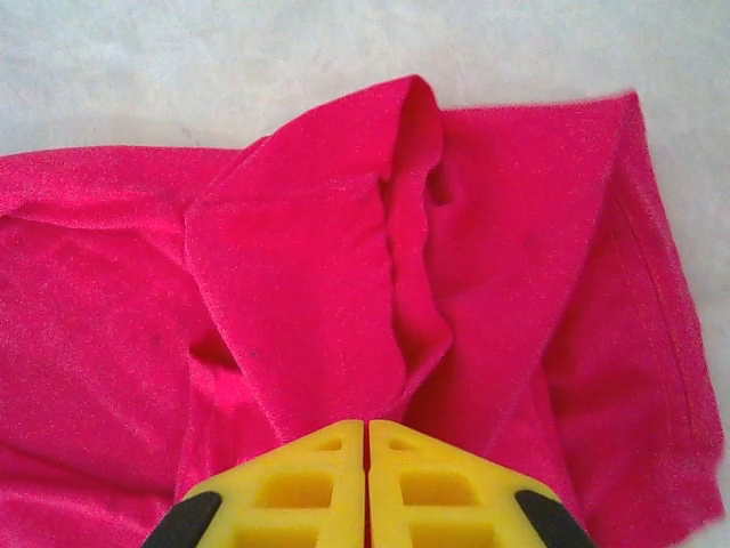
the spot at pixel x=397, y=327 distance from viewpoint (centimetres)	18.1
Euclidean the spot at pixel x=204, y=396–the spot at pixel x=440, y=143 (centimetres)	17.6
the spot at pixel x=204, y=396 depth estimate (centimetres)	23.8
